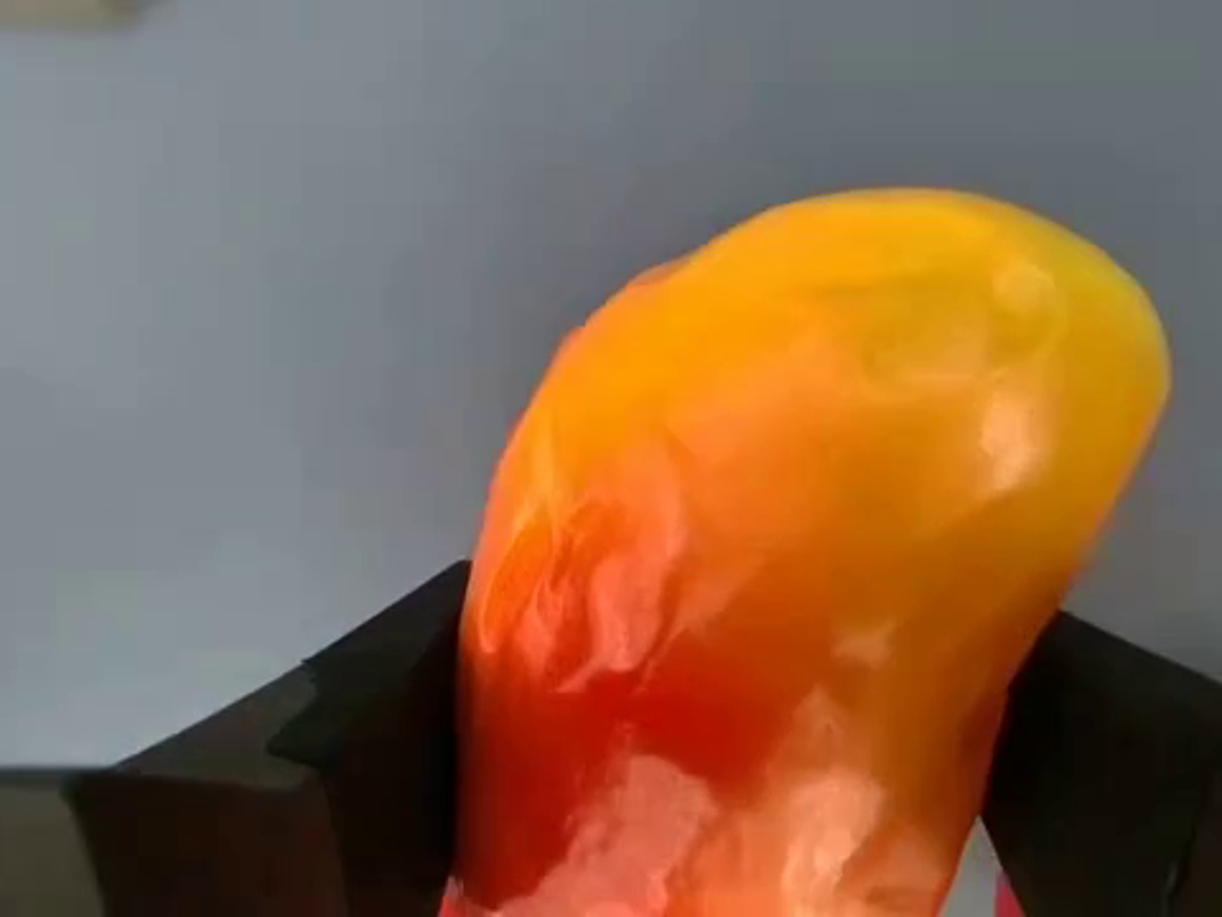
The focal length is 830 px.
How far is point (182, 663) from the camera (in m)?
0.158
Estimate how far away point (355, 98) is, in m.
0.104
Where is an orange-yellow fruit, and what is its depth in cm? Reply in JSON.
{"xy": [833, 434], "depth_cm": 6.9}
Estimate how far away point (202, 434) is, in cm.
13.2
